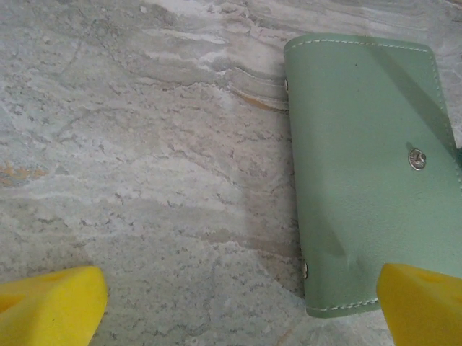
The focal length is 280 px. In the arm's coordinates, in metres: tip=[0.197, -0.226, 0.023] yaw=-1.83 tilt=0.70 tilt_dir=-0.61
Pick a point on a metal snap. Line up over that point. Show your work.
Metal snap: at (417, 158)
Going straight down, the gripper lands at: (229, 274)
Error right in the image ≈ 0.072 m
Error up in the image ≈ 0.044 m
Image right, in the arm's axes = (cos(yaw), sin(yaw)) = (cos(-1.83), sin(-1.83)) = (-0.256, -0.967)
Image up, in the arm's axes = (-sin(yaw), cos(yaw)) = (0.967, -0.256)
Move = error right · image right + error up · image up = 0.072 · (-0.256, -0.967) + 0.044 · (0.967, -0.256) = (0.024, -0.081) m
New position = tip + move = (0.197, -0.226) + (0.024, -0.081) = (0.221, -0.307) m
Distance to move = √(0.024² + (-0.081)²) = 0.084 m
Lined up before moving (within 0.02 m)? 0.084 ≥ 0.02, so no
